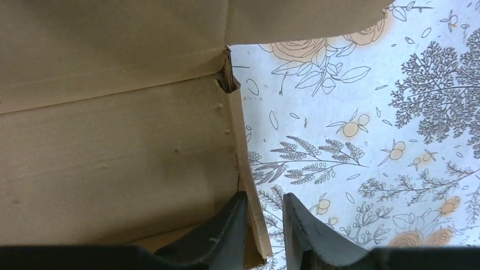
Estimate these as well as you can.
> The paper box at 115,152, left or right of the fingertips, and how much (centimeters)?
8.1 to the left
> How far should the end effector advance along its axis to be level with the paper box at 115,152 (centimeters)?
2.2
